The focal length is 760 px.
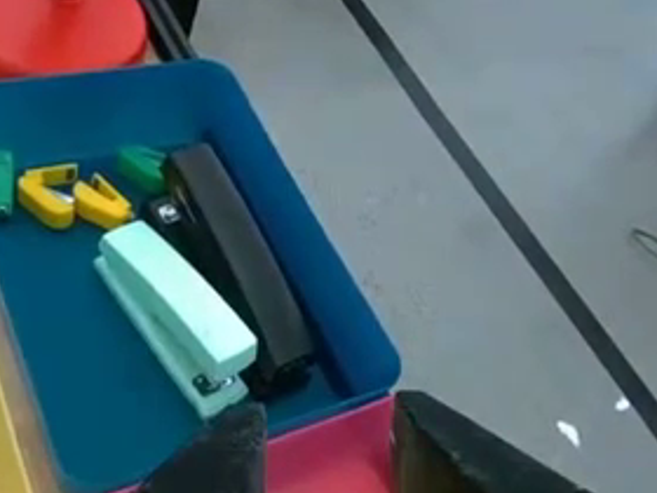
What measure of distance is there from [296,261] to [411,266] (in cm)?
125.9

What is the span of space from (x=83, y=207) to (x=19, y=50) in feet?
0.43

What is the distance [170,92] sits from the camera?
502 millimetres

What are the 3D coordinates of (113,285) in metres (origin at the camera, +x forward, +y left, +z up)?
(0.439, 0.128, -0.023)

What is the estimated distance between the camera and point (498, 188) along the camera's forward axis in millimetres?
1968

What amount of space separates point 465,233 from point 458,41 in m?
0.78

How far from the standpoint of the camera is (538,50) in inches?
95.75

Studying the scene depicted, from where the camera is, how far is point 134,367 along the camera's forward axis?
0.43 meters

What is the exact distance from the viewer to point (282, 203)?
47.0cm

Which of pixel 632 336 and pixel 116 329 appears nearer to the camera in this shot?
pixel 116 329

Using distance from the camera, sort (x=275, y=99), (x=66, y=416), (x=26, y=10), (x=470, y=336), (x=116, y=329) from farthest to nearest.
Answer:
(x=275, y=99) → (x=470, y=336) → (x=26, y=10) → (x=116, y=329) → (x=66, y=416)

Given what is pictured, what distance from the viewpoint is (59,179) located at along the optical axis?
474 mm

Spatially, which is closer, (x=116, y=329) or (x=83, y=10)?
(x=116, y=329)

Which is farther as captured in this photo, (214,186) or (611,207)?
(611,207)

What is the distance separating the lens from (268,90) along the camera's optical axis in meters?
1.93

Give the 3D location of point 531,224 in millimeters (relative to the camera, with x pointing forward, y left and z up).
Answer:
(1920, -486, 50)

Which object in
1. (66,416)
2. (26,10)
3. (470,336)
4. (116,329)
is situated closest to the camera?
(66,416)

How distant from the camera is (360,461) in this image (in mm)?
430

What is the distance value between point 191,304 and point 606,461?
53.27 inches

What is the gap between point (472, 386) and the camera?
1.55 meters

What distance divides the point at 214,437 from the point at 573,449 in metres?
1.57

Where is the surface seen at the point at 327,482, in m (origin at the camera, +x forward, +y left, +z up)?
(0.419, 0.002, -0.132)

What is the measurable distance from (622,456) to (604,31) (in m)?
1.56
